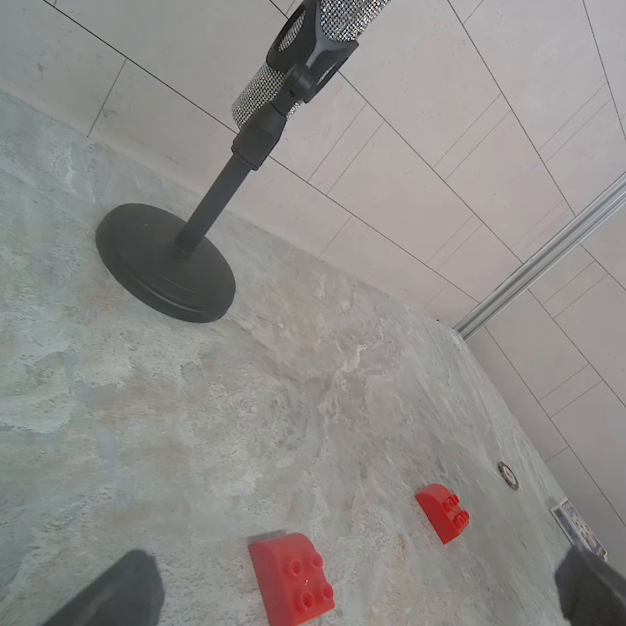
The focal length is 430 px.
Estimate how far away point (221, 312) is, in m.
0.340
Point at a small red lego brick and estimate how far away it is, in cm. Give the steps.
Location: (297, 592)
Edge pixels: (261, 591), (323, 574)
Apparent size = sqrt((323 - 261)^2 + (591 - 574)^2) = 64 px
Actual size ≈ 3.3 cm
Distance = focal length * actual size / apparent size = 430 * 3.3 / 64 = 22.2 cm
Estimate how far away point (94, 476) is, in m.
0.203
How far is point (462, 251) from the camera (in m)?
0.754
